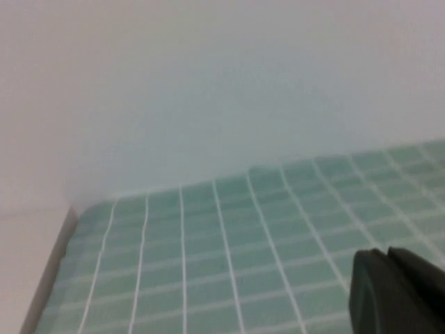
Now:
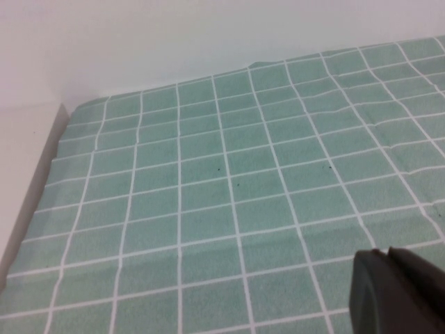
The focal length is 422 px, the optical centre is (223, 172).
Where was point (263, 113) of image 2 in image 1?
[263, 213]
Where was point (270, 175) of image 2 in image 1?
[271, 271]
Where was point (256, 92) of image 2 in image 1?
[255, 194]
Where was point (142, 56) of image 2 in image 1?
[150, 163]
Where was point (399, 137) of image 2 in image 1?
[392, 235]
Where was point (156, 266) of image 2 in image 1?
out of view
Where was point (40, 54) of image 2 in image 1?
[56, 162]
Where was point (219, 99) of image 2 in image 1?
[220, 201]
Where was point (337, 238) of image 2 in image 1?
[340, 333]
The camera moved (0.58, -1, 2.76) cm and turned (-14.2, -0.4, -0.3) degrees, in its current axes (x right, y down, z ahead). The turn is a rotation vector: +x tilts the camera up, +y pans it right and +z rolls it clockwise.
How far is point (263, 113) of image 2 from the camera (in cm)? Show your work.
Match in image 1: (263, 213)
Lens distortion: small
With the camera's turn undone = (263, 213) rotated by (14.2, 0.4, 0.3) degrees = (266, 108)
Parallax in y = 108 − 113 = -5 px, too small to triangulate
Estimated depth ≈ 49.9 cm
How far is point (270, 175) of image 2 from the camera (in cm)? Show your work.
Match in image 1: (271, 271)
Lens distortion: small
With the camera's turn undone = (271, 271) rotated by (14.2, 0.4, 0.3) degrees = (272, 165)
Parallax in y = 165 − 175 = -10 px
Pixels from centre = 165 − 172 = -7 px
Depth = (focal length × move down − pixels from centre × move ahead) ÷ parallax = (422 × (-1) − (-7) × 2.76) ÷ (-10) = (-422 − (-19.32)) ÷ (-10) = -402.68 ÷ (-10) = 40.3 cm
